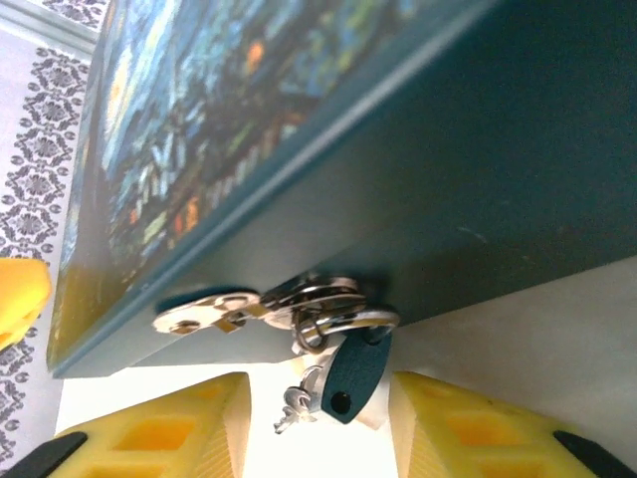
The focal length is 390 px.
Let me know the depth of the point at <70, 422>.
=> 17 inches.
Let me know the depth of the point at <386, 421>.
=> 4 inches.
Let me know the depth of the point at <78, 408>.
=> 16 inches.
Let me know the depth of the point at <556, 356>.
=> 3 inches.
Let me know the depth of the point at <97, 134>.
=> 4 inches.
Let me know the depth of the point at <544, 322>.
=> 3 inches.
